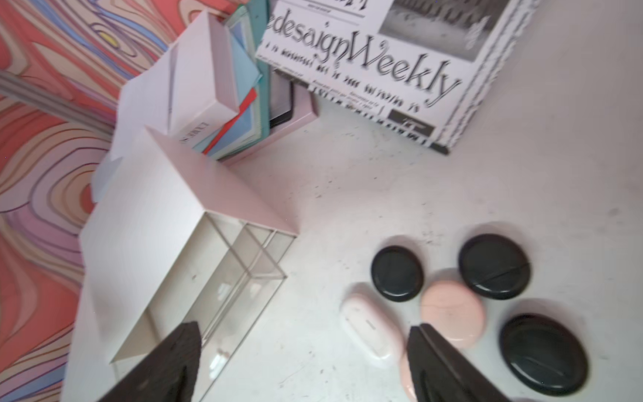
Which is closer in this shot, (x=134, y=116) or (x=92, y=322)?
(x=134, y=116)

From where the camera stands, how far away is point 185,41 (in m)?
0.393

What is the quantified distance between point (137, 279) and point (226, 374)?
0.182m

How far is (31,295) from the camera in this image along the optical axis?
19.52 inches

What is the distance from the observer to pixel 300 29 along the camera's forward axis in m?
0.288

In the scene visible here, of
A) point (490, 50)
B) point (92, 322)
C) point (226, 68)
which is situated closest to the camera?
point (490, 50)

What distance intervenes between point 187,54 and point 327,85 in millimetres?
265

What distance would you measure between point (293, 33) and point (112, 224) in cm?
28.7

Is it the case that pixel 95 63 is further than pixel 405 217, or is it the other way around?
pixel 95 63

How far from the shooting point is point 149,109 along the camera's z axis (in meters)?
0.416

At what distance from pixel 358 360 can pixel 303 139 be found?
259 millimetres

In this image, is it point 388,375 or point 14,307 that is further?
point 14,307

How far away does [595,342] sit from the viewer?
0.631ft

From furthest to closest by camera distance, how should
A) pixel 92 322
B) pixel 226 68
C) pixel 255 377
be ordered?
pixel 92 322 → pixel 226 68 → pixel 255 377

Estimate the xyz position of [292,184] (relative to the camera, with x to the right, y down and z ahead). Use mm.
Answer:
(-42, -22, 341)

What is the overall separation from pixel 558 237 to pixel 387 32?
0.227 meters

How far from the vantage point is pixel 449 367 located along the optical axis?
0.247 ft

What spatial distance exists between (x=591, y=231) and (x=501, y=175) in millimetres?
71

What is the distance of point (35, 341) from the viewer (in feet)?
1.607

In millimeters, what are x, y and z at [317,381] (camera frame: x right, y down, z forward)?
(-6, 179, 268)

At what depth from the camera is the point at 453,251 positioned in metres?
0.242

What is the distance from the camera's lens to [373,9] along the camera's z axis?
0.255 meters

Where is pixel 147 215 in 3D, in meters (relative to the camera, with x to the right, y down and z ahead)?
(-0.168, 0.013, 0.230)
